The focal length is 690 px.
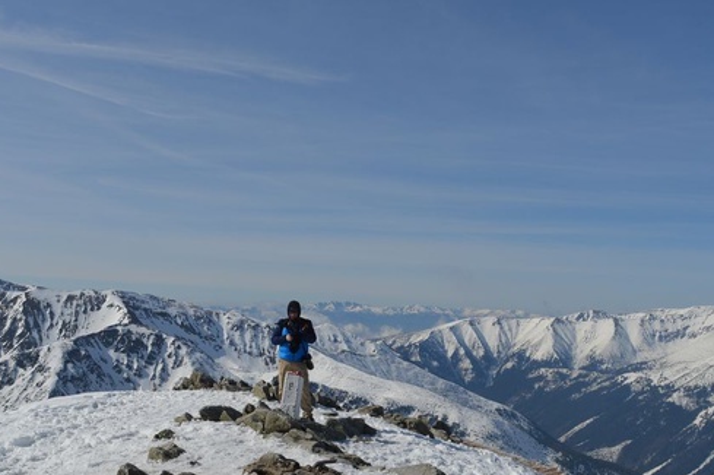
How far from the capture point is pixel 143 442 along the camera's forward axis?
23.0m

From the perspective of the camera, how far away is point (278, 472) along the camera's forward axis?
62.4ft

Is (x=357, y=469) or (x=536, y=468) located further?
(x=536, y=468)

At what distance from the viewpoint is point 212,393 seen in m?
34.8

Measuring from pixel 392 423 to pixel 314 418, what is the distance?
436cm

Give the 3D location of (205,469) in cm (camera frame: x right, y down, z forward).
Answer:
(-443, 682, 1965)

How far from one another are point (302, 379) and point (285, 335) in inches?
73.5

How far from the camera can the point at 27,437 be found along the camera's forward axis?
23.2 m

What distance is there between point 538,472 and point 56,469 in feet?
62.4

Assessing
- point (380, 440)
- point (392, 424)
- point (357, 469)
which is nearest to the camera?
point (357, 469)

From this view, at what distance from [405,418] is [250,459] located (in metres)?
14.8

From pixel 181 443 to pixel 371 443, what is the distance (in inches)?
272

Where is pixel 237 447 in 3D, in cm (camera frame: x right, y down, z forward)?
(-392, 694, 2213)

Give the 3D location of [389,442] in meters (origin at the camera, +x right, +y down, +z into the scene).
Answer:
(1.20, 7.78, 25.82)

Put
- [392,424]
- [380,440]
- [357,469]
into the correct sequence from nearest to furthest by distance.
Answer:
[357,469] < [380,440] < [392,424]

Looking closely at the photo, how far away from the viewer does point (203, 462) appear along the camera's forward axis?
20.4m

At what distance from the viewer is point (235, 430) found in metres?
24.5

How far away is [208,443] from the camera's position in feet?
74.3

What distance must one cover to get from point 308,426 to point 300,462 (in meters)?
4.03

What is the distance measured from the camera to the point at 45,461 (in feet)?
67.2

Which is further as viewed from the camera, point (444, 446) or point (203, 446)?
point (444, 446)

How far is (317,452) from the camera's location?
2141 cm
